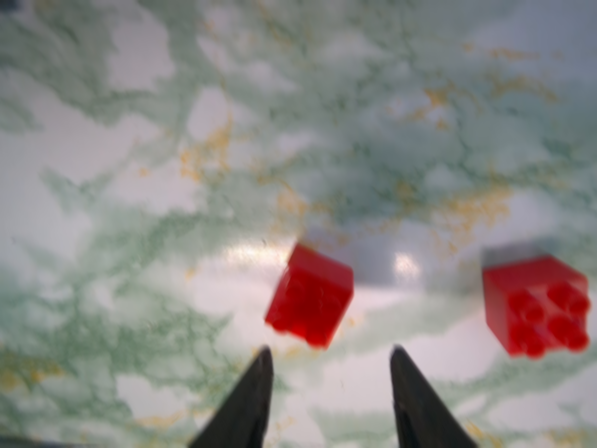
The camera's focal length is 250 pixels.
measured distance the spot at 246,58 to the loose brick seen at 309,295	0.096 m
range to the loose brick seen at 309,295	0.106 m
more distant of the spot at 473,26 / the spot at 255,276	the spot at 255,276
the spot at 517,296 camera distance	0.096 m
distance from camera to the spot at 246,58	0.105 m
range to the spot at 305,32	0.098 m
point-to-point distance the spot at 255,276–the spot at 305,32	0.105 m
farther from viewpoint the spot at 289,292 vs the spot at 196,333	the spot at 196,333
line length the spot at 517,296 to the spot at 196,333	0.161 m
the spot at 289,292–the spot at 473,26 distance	0.121 m
